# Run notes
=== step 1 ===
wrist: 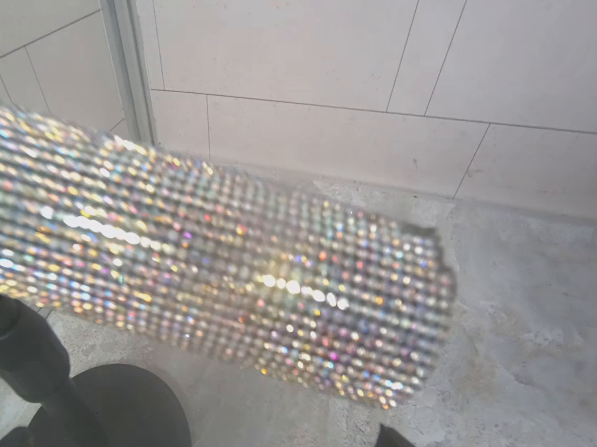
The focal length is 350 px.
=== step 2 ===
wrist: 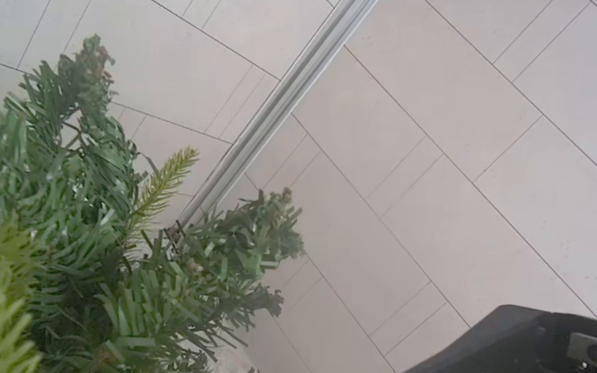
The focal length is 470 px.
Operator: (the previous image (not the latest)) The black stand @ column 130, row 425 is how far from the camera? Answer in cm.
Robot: 20 centimetres
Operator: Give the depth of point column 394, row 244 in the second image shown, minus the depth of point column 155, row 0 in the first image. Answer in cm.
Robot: 33 centimetres
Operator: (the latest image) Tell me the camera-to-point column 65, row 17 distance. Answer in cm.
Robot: 51 centimetres
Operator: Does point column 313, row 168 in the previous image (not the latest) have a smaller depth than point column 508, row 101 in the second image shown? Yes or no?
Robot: Yes
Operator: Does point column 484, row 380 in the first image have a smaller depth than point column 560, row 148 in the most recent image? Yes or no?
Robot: Yes
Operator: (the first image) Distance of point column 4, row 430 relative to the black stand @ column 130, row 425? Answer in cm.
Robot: 10 centimetres
